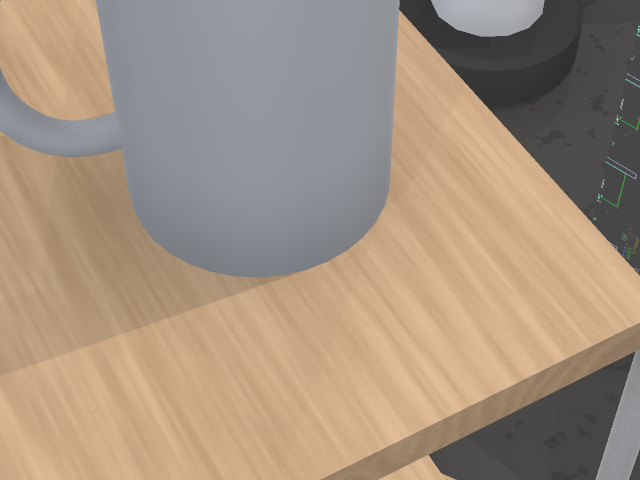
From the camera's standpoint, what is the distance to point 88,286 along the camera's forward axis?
14.03 inches

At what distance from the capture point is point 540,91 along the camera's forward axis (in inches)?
28.69

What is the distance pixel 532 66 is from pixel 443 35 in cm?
5.1

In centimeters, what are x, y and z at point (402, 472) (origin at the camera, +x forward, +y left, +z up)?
(56.8, -3.6, -10.0)

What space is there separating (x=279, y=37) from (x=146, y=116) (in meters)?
0.048

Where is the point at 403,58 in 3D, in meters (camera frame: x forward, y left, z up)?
(0.414, -0.026, 0.057)

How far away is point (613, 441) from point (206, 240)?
0.468 feet

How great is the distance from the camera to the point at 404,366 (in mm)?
339

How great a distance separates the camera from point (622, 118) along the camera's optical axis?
0.562m

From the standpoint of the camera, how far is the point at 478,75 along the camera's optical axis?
2.329 ft

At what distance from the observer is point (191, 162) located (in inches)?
12.88

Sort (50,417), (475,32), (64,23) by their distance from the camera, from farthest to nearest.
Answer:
(475,32) → (64,23) → (50,417)

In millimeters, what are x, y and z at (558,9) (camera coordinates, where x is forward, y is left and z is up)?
(732, -133, 128)

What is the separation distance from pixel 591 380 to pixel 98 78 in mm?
308

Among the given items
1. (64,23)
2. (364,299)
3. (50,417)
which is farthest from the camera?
(64,23)

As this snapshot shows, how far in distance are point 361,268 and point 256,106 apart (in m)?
0.070

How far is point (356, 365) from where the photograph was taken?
34.0 centimetres

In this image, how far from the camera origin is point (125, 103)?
1.084 ft

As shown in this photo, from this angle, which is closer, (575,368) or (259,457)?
(259,457)

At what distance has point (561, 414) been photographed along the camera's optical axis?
60.4cm

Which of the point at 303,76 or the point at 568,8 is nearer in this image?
the point at 303,76

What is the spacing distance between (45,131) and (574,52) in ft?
1.473

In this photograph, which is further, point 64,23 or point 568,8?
point 568,8
